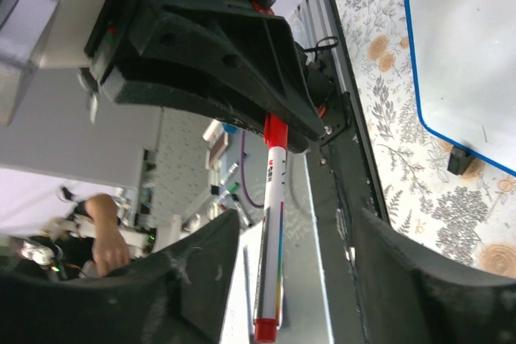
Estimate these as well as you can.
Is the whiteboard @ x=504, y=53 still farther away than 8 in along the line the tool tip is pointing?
No
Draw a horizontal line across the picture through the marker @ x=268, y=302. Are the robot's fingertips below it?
No.
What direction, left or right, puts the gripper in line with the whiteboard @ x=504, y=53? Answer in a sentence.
For alignment with the whiteboard @ x=504, y=53, the direction of travel is right.
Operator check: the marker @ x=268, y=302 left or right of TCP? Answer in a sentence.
In the photo, the marker @ x=268, y=302 is found to the left of the gripper.
